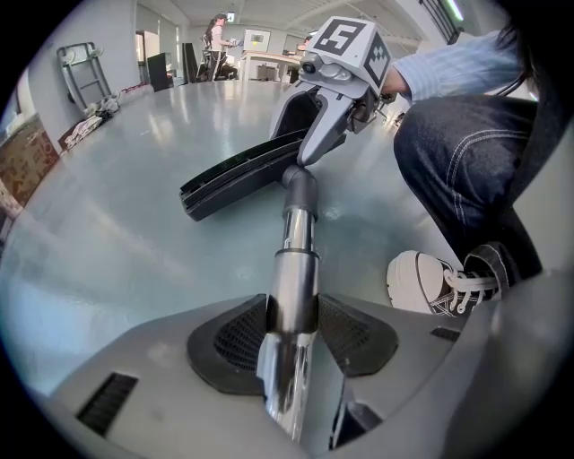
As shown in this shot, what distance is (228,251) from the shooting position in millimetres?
130

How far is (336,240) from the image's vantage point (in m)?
0.17

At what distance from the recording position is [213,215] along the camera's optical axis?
0.482ft

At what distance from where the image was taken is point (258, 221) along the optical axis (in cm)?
15.5

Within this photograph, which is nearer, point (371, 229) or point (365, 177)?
point (371, 229)

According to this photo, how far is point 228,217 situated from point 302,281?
0.364ft

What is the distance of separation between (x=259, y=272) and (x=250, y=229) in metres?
0.05

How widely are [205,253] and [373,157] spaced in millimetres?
471

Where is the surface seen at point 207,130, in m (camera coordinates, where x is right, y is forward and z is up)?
(-0.198, 0.254, 0.239)

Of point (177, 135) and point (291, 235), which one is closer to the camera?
point (291, 235)

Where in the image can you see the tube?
(291, 305)

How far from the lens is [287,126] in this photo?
0.17 metres

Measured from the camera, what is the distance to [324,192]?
21.1 centimetres

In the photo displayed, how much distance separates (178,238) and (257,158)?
12.4 centimetres

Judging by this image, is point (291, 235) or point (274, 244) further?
point (274, 244)

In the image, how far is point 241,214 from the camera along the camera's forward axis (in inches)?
6.13

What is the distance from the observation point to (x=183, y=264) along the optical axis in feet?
0.37

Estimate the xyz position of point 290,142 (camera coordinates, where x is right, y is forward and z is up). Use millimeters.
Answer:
(0, 165, 119)
